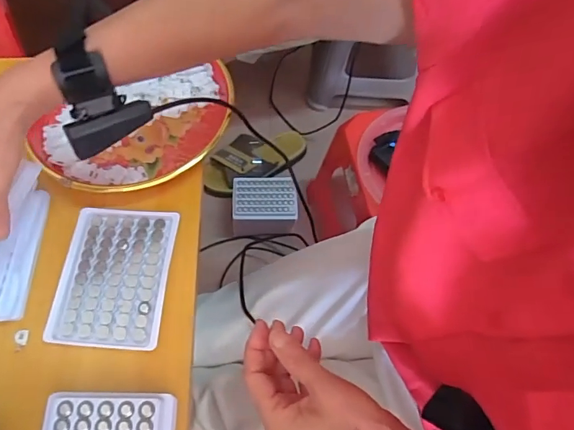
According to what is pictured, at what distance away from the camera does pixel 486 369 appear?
0.31 metres

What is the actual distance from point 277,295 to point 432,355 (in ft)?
0.70

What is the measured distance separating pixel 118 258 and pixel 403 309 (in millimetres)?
254

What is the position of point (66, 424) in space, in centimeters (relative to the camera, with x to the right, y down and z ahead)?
(-16.3, 15.5, 30.5)

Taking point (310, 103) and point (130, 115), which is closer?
point (130, 115)

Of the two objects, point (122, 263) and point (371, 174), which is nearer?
point (122, 263)

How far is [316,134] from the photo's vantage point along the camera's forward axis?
1.07 metres

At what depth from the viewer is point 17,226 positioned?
37.0 centimetres

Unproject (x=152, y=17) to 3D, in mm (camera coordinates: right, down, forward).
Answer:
(-94, -138, 298)

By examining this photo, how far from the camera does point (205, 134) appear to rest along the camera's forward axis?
0.47 metres

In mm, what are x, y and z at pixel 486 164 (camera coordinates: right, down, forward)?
(111, -28, 259)

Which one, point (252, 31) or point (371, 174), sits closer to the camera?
point (252, 31)

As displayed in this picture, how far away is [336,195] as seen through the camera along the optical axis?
3.188ft

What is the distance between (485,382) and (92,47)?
35.4cm

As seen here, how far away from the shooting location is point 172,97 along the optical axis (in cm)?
47.9

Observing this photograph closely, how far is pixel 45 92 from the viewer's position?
0.29m

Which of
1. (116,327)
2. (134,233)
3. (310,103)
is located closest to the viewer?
(116,327)

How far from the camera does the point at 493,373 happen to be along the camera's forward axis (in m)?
0.30

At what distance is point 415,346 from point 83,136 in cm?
32.2

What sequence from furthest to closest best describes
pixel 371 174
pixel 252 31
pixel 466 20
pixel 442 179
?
pixel 371 174 → pixel 252 31 → pixel 442 179 → pixel 466 20

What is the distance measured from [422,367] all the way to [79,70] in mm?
351

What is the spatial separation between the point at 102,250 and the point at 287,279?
22.9 cm

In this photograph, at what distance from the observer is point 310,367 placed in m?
0.29
